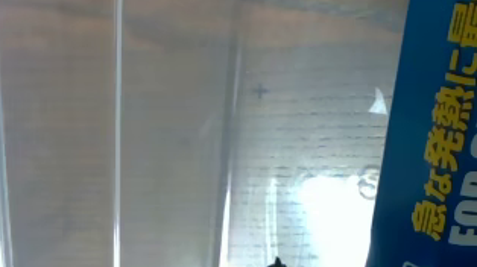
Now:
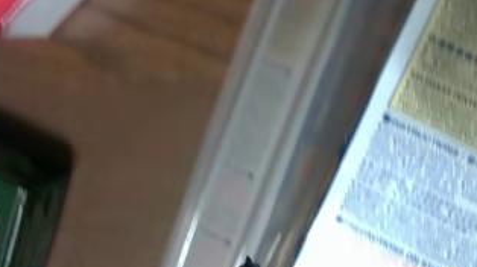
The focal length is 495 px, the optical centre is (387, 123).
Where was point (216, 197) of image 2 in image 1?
[126, 161]
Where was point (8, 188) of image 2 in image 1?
out of view
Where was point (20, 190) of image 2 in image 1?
out of view
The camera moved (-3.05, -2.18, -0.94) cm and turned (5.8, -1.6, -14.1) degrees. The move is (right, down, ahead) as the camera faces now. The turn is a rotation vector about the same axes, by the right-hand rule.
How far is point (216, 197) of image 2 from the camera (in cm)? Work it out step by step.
Same point in image 1: (126, 161)
Lens distortion: small
Corrected for the turn = (126, 161) rotated by (-5.8, 1.6, 14.1) degrees = (134, 148)
Disparity in x = 134 − 216 = -82 px
Pixels from centre = 134 − 387 = -253 px
Depth = (focal length × move right − pixels from centre × move ahead) ÷ disparity = (495 × (-3.05) − (-253) × (-0.94)) ÷ (-82) = (-1509.75 − 237.82) ÷ (-82) = -1747.57 ÷ (-82) = 21.3 cm
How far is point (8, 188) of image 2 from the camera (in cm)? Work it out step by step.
Same point in image 1: out of view, so can't triangulate
Depth by eye ≈ 19.7 cm
